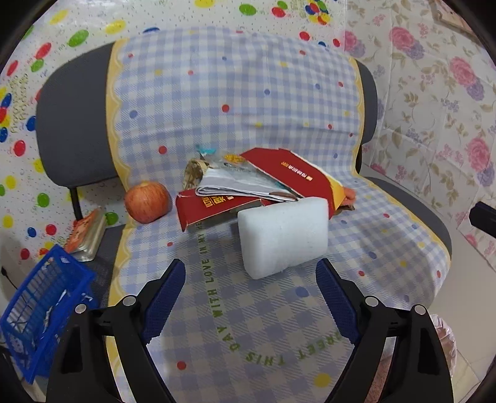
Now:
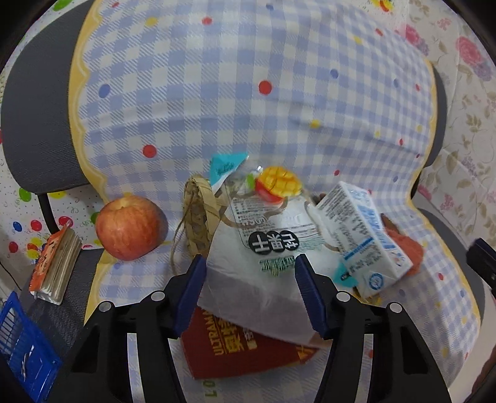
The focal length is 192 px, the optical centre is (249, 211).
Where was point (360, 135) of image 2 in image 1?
[293, 127]
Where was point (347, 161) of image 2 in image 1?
[288, 146]
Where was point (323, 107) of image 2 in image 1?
[262, 114]
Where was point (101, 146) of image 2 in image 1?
[131, 148]
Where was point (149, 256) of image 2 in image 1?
[162, 218]
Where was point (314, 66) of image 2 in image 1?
[254, 90]
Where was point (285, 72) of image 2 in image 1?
[236, 97]
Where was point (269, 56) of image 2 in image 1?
[226, 90]
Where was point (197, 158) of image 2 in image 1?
[191, 152]
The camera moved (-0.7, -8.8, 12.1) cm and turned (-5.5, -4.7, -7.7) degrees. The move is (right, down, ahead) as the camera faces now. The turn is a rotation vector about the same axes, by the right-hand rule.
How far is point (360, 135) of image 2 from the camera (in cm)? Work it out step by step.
Same point in image 1: (293, 127)
Lens distortion: too large to triangulate
Depth ~ 21.1 cm
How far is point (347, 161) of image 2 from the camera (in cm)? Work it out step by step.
Same point in image 1: (288, 146)
Lens distortion: too large to triangulate
Depth ~ 23.9 cm
